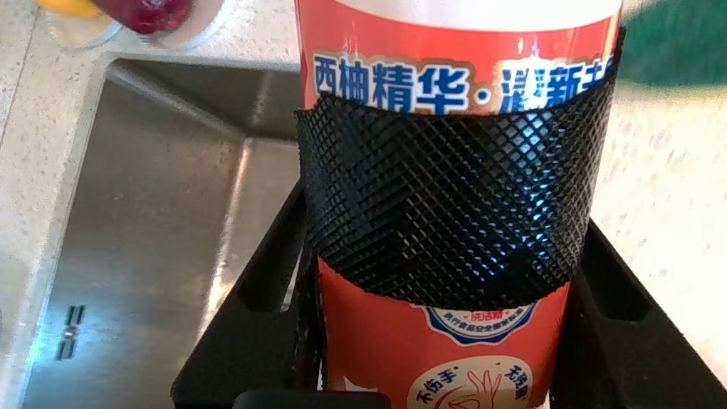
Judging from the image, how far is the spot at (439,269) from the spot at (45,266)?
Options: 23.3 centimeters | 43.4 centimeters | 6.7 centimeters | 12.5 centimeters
43.4 centimeters

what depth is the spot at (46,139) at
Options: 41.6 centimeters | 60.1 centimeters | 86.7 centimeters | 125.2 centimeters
41.6 centimeters

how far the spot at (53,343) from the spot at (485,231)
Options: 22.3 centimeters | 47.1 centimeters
47.1 centimeters

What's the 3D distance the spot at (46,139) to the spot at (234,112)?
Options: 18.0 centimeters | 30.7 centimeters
18.0 centimeters

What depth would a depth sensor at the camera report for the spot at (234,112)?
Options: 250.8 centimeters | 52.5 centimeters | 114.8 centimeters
52.5 centimeters

